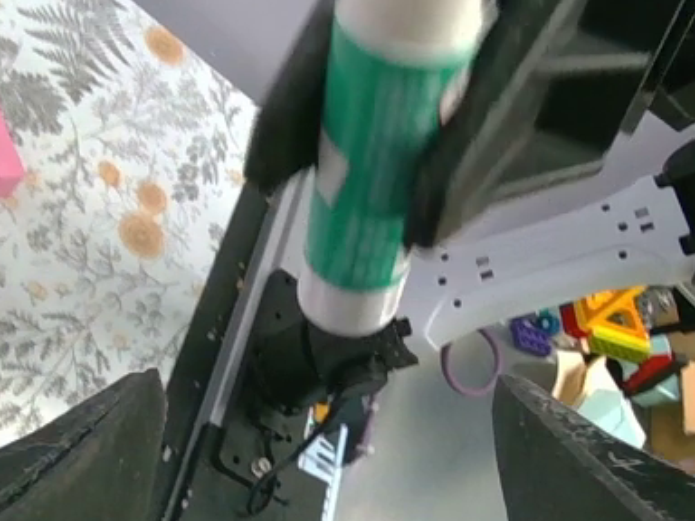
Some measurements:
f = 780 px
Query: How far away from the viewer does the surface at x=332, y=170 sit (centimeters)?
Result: About 11.7cm.
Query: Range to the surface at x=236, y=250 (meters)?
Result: Roughly 0.681m from the viewpoint.
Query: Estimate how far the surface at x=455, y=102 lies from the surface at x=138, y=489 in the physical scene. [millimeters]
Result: ~80mm
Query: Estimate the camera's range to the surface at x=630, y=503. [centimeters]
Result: Roughly 8.4cm from the viewpoint.
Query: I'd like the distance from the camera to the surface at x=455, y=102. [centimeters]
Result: That's 11.0cm.
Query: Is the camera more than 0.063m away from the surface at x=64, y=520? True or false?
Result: True
